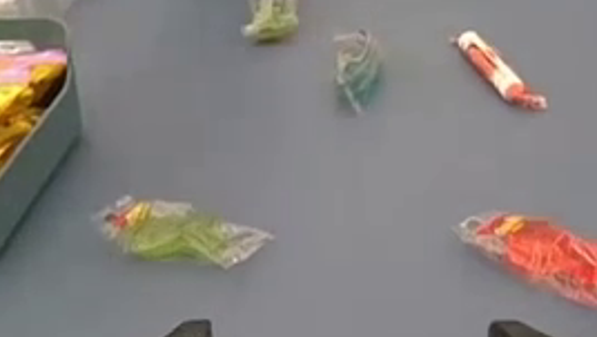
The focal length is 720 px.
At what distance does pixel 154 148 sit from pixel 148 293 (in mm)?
109

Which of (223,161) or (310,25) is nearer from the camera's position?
(223,161)

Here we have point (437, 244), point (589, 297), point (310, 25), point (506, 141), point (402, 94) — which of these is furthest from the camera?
point (310, 25)

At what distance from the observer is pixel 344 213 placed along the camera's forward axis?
330 millimetres

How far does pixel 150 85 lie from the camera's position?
444mm

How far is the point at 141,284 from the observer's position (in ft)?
1.004

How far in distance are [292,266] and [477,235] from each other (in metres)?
0.078

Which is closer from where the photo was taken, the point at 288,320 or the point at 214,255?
the point at 288,320

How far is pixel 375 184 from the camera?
13.58 inches

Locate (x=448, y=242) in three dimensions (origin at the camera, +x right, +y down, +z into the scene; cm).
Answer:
(6.4, 3.2, 30.8)

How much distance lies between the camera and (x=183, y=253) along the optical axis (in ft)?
1.033

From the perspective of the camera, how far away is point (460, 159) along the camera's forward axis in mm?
355

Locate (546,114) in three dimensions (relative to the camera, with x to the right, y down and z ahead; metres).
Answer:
(0.128, -0.027, 0.378)

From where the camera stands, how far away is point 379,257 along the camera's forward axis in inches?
12.00

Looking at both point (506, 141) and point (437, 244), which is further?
point (506, 141)

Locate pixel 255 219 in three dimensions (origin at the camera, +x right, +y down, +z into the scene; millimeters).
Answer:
(-20, 24, 334)

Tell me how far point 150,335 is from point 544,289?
157mm

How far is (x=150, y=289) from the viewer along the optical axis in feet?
0.994

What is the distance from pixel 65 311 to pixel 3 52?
0.578 ft

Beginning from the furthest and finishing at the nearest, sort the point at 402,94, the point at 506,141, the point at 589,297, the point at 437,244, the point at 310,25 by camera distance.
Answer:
the point at 310,25, the point at 402,94, the point at 506,141, the point at 437,244, the point at 589,297

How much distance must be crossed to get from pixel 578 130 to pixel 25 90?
0.278m

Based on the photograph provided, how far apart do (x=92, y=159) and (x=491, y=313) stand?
22.4 cm

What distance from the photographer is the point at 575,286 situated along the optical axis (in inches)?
10.90
